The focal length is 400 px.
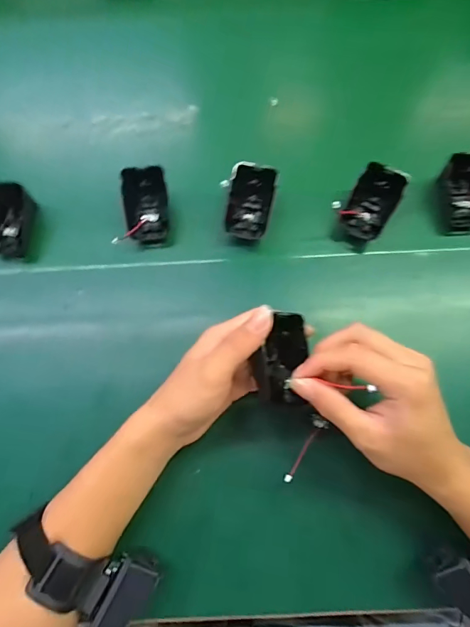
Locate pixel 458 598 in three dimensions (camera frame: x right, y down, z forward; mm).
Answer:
(161, 205, 288)

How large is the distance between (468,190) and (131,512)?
42.3 cm

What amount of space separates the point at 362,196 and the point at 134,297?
242mm

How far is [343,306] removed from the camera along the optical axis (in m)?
0.39

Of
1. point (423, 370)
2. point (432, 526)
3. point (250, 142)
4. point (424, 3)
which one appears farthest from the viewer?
point (250, 142)

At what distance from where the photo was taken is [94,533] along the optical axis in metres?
0.29

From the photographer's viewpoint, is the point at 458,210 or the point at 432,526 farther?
the point at 458,210

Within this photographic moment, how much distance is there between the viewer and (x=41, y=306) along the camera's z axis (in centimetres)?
39.0

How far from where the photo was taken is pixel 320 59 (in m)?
0.63

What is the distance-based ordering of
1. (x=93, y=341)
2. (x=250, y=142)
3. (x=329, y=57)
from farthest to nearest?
(x=250, y=142)
(x=329, y=57)
(x=93, y=341)

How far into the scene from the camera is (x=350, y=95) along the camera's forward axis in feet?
2.16

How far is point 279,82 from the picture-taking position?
0.67m

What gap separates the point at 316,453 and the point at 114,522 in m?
0.17

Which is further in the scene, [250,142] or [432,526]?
[250,142]

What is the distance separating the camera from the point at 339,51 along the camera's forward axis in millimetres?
618

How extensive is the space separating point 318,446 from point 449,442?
0.343 feet

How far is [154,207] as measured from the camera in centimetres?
40.7

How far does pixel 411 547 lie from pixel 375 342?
172 mm

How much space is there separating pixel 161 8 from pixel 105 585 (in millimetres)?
695

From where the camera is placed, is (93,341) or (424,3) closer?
(93,341)

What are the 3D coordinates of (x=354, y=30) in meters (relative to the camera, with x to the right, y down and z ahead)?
(0.176, -0.417, 0.592)

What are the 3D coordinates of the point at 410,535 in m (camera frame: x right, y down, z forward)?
(0.137, 0.173, 0.311)

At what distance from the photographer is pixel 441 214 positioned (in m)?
0.41
